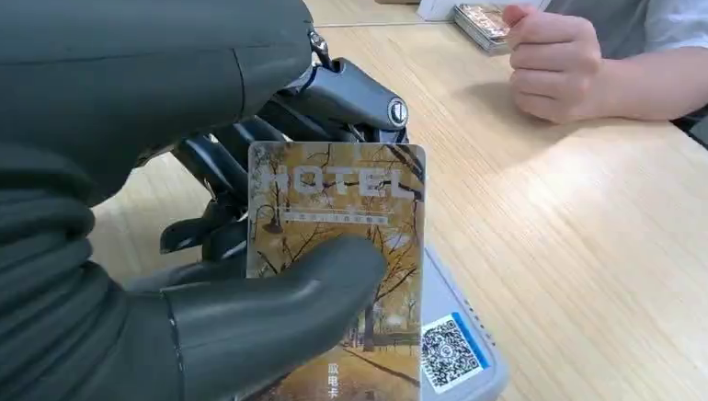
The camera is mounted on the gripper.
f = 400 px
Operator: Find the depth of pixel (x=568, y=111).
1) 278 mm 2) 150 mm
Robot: 1) 278 mm
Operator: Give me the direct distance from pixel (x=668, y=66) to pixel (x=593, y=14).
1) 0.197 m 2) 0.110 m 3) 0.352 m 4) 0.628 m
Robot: 1) 0.197 m
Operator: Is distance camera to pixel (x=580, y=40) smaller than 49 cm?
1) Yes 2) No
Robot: 1) Yes
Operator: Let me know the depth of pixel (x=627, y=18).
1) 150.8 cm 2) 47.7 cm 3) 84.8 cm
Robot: 2) 47.7 cm
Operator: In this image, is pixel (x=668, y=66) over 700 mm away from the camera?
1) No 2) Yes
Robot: 1) No
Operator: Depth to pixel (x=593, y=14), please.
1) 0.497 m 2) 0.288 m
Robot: 1) 0.497 m
